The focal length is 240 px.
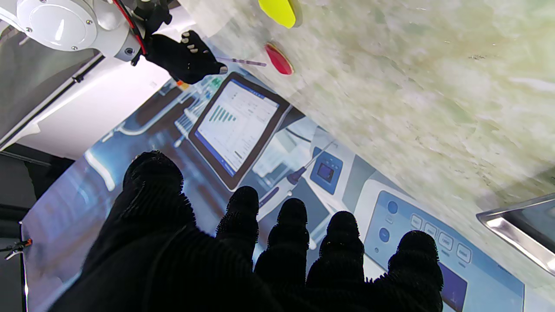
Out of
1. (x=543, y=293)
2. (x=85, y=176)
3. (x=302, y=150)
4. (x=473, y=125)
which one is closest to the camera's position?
(x=473, y=125)

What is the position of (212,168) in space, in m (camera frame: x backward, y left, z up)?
(-0.904, 0.239, -0.051)

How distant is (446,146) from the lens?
0.951ft

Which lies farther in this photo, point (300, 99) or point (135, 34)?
point (300, 99)

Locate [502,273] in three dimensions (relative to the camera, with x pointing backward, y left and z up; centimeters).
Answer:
(-49.4, -48.2, -25.1)

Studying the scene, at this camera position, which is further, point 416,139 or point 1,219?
point 1,219

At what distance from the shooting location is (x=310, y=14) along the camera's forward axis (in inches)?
11.24

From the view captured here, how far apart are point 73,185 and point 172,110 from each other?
586 millimetres

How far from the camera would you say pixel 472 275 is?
19.97 inches

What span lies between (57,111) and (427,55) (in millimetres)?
1688

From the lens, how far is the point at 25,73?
1425mm

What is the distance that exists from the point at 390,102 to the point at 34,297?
1.383m

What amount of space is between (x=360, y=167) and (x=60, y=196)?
134.6cm

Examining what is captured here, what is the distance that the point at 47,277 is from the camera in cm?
92.2

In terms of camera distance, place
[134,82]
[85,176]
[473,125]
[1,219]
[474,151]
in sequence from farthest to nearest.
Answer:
[1,219] > [134,82] > [85,176] > [474,151] > [473,125]

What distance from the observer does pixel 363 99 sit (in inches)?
14.14

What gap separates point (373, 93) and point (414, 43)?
0.121 meters

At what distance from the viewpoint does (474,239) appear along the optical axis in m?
0.482

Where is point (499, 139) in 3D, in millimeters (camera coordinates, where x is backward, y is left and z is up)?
(-213, -205, 14)

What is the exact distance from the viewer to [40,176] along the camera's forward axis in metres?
3.218

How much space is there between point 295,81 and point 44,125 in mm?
1463

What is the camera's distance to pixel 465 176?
12.24 inches

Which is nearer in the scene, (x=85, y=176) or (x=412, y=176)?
(x=412, y=176)
